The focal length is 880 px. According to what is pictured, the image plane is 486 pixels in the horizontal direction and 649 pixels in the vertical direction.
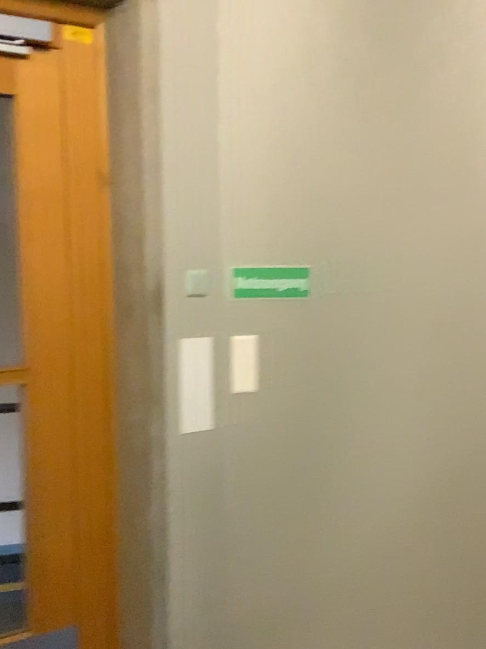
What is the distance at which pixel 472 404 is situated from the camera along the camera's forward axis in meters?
3.22

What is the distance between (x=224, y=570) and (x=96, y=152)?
153cm

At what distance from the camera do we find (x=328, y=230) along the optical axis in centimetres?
316

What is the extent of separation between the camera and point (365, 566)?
10.7 feet

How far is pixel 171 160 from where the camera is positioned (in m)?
2.94

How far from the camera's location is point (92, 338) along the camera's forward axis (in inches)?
117

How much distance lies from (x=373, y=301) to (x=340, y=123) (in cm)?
64

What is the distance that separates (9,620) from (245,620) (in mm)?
1155

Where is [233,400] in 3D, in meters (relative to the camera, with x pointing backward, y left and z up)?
(-3.13, 0.04, -0.27)

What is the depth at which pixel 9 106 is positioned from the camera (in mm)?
2819

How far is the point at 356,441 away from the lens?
3.22m

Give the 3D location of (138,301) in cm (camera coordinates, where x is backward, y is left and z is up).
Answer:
(-290, 35, 8)

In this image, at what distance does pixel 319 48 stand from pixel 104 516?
5.86ft

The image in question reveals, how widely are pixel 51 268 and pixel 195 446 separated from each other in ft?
2.59

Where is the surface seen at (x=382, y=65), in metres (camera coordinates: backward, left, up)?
(-3.13, -0.49, 0.90)

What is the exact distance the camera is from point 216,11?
301 centimetres

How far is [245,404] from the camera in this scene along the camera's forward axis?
10.3 feet
